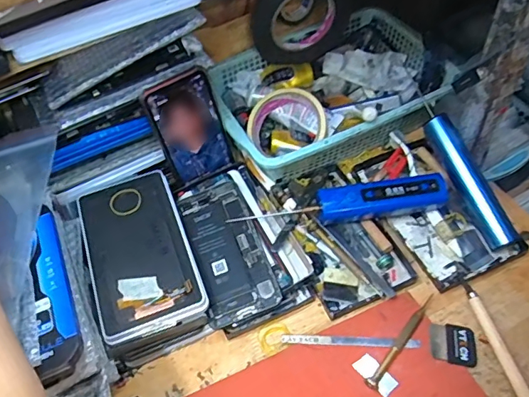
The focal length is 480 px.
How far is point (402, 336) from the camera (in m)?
0.448
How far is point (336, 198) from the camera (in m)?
0.501
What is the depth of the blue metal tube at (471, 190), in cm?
51.4
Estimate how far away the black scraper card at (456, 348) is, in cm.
45.3
